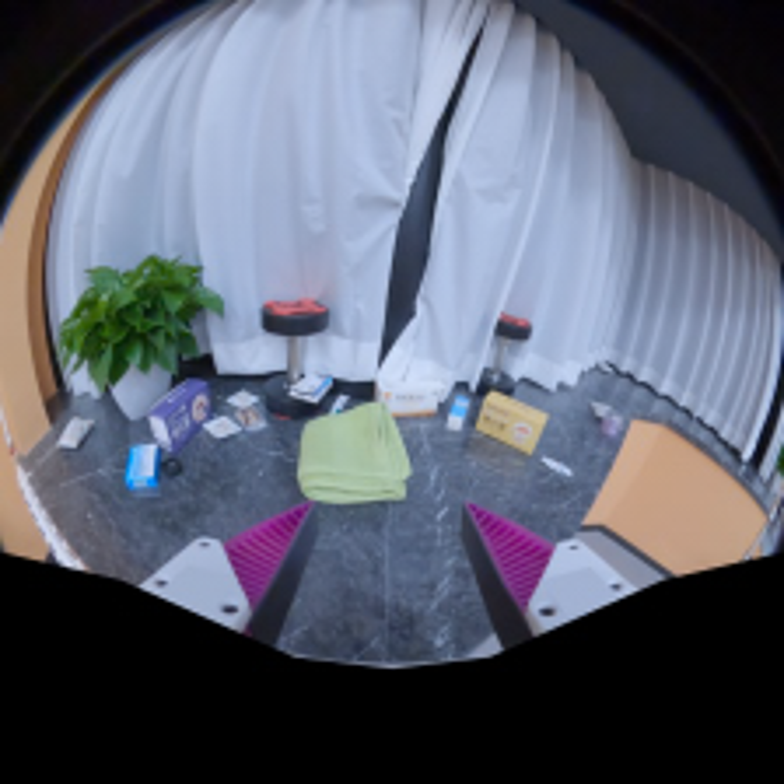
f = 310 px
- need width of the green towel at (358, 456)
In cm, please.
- It's about 19.4 cm across.
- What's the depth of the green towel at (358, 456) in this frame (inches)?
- It's 22.2 in away.
